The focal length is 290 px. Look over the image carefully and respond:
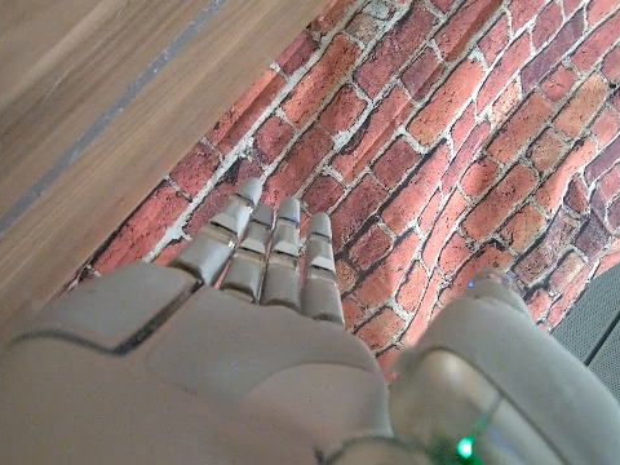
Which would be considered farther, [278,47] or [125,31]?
[278,47]

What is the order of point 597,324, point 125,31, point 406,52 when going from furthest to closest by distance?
point 597,324, point 406,52, point 125,31

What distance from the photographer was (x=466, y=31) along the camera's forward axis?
1.845ft

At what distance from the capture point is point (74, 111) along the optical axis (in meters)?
0.213

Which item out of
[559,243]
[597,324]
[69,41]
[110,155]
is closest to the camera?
[69,41]

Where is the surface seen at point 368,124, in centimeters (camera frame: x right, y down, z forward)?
(11.1, -18.8, 55.4)

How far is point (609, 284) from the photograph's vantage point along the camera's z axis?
128.2cm

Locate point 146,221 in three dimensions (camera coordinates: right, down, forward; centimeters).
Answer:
(-29.0, -1.7, 50.5)

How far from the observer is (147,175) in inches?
16.46

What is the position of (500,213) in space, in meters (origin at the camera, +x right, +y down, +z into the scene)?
(0.423, -0.037, 0.647)

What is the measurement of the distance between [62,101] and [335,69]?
464 mm

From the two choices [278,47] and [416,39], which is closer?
[278,47]

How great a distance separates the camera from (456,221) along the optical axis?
666 millimetres

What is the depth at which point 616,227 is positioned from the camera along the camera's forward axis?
0.708 m

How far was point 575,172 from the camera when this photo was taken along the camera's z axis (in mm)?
648

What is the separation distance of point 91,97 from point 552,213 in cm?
80.3

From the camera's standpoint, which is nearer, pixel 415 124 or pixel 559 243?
pixel 415 124

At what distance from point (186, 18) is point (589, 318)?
1.753 m

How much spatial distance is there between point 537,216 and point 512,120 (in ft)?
0.679

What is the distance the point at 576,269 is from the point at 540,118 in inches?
12.53

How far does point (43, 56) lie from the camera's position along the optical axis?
16.3 cm

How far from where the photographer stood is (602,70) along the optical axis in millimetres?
689

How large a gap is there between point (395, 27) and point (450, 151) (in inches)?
9.42
